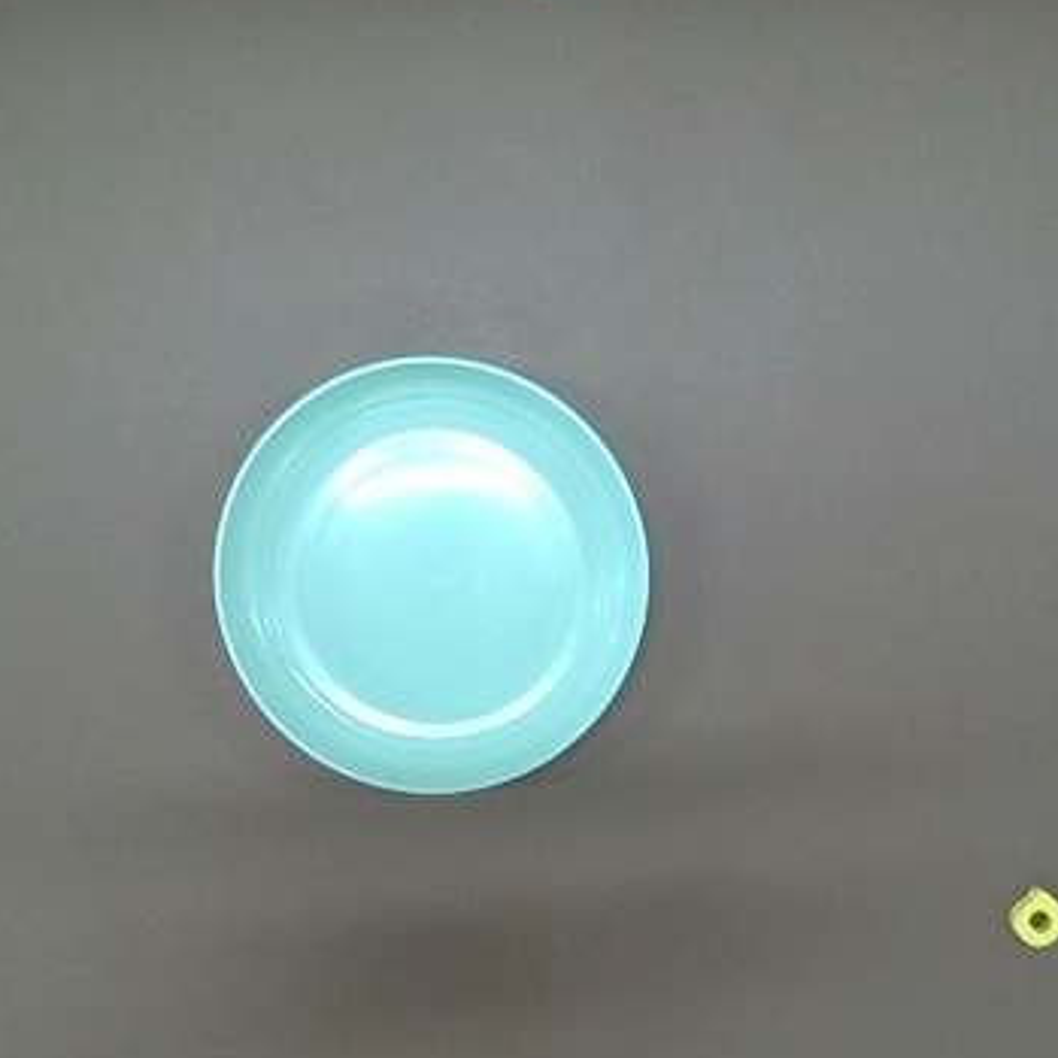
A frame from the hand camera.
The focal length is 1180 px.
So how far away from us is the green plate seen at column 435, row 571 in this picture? 54.8 cm
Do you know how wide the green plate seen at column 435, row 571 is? 19.8 cm
